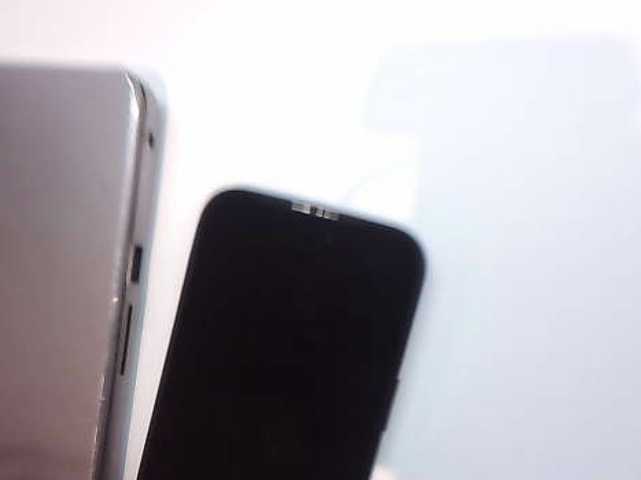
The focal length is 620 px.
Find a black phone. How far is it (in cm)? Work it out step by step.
Pixel: (299, 299)
Edge pixels: (158, 394), (376, 446)
Size in the image = √((376 − 158)² + (446 − 394)²) = 224 px
Physical size ≈ 7.9 cm
Depth = focal length × physical size / size in the image = 620 × 7.9 / 224 = 21.9 cm
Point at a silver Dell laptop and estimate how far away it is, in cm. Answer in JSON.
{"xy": [13, 173], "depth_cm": 22.6}
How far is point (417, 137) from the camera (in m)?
0.201
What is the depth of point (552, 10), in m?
0.188
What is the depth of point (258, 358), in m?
0.209
